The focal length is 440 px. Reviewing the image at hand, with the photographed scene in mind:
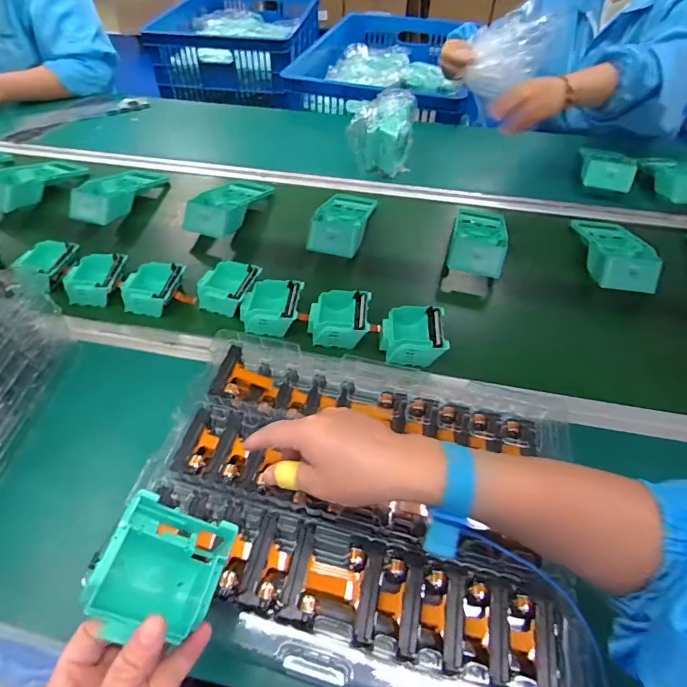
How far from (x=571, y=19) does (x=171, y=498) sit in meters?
1.418

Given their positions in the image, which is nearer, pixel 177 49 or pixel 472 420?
pixel 472 420

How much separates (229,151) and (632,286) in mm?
901

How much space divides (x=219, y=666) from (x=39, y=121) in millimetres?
1275

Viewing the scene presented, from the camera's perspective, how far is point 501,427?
1.568 feet

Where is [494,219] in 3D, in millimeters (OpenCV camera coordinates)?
(270, -223, 797)

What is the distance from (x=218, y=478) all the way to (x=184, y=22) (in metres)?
2.044

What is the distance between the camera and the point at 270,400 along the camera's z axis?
0.485 m

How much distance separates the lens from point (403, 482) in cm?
30.7

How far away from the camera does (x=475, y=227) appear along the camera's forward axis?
77.0cm

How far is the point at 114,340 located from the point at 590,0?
1.408m

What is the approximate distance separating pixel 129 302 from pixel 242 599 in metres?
0.425

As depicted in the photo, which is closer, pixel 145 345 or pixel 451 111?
pixel 145 345

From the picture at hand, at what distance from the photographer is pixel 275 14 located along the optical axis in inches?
77.48

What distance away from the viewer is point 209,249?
0.730 metres

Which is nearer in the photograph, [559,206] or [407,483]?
[407,483]

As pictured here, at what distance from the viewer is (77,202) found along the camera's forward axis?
0.728m

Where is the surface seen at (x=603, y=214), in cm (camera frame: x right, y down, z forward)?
(47.4, -23.8, 81.9)

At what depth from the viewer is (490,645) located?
338 mm

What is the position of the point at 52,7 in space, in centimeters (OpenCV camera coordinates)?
(-71.7, -82.7, 102.9)

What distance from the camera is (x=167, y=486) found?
0.395 m

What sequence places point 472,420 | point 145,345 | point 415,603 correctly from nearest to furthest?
point 415,603 < point 472,420 < point 145,345

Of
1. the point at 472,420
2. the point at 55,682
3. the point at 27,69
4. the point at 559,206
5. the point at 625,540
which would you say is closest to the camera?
the point at 55,682
